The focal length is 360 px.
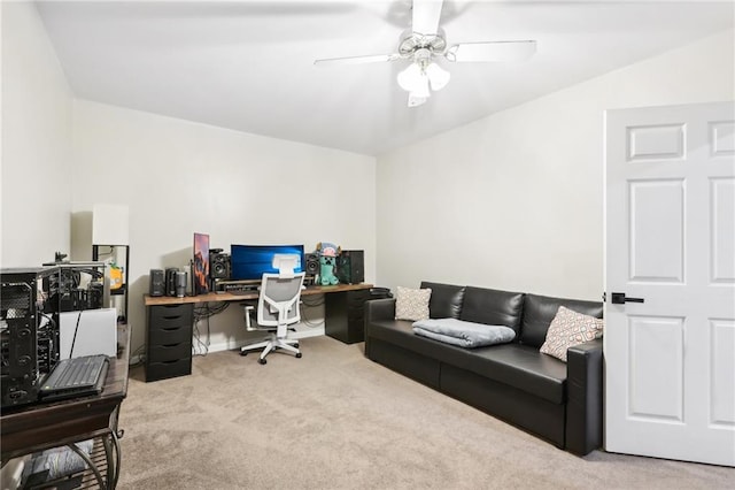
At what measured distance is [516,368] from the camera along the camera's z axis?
2.41 m

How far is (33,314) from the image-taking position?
1073 millimetres

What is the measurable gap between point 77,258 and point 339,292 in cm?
272

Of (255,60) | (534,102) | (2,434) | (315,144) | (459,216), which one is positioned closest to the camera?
(2,434)

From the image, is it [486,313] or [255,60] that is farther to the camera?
[486,313]

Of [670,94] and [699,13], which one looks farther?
[670,94]

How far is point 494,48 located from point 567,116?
1458 mm

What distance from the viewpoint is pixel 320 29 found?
227 cm

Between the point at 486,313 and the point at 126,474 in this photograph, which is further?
the point at 486,313

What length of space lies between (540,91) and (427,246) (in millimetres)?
2045

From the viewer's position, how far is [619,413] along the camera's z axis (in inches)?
83.6

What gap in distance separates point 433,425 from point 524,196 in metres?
2.20

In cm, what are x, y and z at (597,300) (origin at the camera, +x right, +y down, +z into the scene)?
(183, 44, 287)

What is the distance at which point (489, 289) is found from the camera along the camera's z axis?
3.62 metres

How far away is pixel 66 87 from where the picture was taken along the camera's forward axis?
2926mm

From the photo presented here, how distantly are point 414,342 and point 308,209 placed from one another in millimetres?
2424

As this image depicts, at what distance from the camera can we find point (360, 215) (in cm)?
531

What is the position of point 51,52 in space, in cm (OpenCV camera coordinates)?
(-211, -128, 241)

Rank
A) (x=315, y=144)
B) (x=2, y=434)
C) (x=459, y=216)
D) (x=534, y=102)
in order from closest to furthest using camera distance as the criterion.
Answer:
(x=2, y=434) < (x=534, y=102) < (x=459, y=216) < (x=315, y=144)

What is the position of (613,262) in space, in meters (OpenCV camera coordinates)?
(1.48, 0.11, 2.17)

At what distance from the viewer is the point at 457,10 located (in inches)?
81.6

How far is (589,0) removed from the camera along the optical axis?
201 centimetres

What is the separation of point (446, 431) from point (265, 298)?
2.19m
